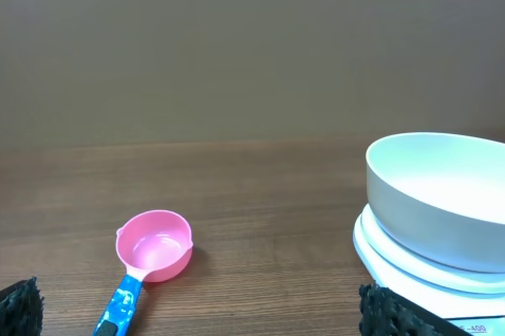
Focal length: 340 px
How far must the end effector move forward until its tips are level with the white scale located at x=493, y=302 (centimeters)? 12.9 centimeters
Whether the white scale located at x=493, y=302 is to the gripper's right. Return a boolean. true
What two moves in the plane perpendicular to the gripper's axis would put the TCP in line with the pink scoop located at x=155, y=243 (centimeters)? left 5.5 centimeters, then down 14.5 centimeters
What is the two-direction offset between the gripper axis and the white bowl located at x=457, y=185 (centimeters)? right 26.3 centimeters, then down 9.0 centimeters
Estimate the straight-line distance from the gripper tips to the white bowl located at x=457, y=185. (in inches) 14.7 inches
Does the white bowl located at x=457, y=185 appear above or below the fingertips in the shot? above
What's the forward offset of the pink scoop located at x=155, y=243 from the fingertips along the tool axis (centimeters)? 22.2 centimeters
